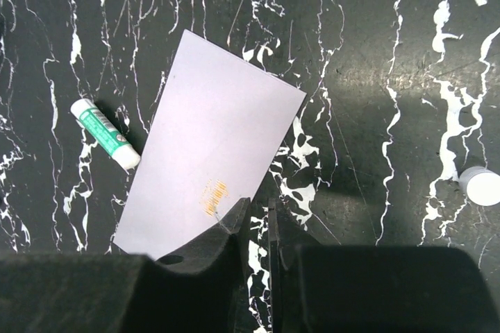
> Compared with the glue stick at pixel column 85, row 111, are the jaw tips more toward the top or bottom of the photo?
Bottom
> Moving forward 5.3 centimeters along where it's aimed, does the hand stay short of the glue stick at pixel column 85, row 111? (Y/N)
Y
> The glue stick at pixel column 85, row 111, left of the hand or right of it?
Left
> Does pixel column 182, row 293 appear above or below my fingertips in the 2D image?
Below
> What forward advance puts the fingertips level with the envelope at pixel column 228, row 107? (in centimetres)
10.6 centimeters
